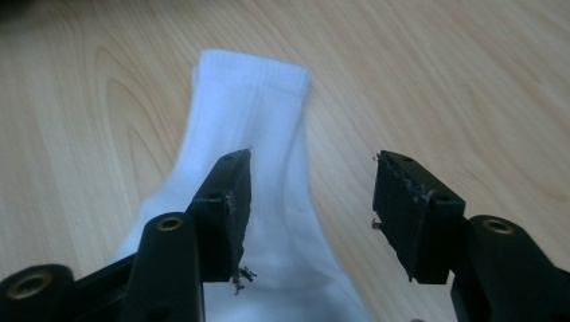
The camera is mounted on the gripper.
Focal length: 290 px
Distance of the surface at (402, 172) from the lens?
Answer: approximately 85 mm
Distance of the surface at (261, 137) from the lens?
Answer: approximately 180 mm
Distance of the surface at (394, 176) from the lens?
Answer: approximately 88 mm
